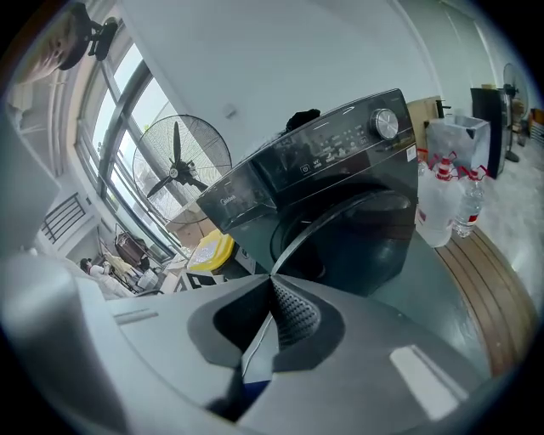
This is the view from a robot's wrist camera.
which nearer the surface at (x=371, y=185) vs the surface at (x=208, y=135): surface at (x=371, y=185)
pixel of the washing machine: (x=341, y=161)
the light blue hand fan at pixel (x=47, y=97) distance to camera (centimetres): Not in the image
